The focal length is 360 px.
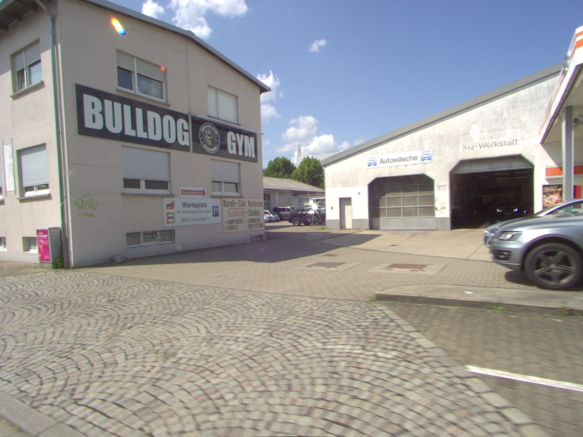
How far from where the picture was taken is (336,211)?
24006mm

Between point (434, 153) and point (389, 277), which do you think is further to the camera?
point (434, 153)

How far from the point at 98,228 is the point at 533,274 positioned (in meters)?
11.0

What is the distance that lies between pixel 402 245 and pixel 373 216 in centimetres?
856

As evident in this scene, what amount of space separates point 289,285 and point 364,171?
1711cm

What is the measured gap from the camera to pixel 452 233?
60.2 feet

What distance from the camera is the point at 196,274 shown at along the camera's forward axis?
8.66 meters

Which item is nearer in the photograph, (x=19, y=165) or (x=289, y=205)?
(x=19, y=165)

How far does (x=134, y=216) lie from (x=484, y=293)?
10.5m

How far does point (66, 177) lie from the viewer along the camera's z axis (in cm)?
1020

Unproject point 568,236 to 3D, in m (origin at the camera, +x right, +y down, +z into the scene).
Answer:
(4.24, 0.27, 5.50)

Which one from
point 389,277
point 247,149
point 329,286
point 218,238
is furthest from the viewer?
point 247,149

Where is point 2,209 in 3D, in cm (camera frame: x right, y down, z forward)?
(-1019, -29, 1254)

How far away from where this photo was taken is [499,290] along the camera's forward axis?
5.33 m

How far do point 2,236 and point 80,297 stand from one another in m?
9.61

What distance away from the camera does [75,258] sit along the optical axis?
1022 cm

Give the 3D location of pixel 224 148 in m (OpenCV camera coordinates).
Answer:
(-2.91, -2.91, 15.60)

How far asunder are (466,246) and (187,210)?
10.5 metres

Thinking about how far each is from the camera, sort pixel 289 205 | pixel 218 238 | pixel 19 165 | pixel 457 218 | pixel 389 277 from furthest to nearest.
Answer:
1. pixel 289 205
2. pixel 457 218
3. pixel 218 238
4. pixel 19 165
5. pixel 389 277

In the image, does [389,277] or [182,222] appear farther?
[182,222]

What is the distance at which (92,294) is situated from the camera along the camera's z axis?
21.9ft

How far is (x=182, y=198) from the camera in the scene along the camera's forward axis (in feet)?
44.7

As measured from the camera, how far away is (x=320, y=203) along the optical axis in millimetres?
57181
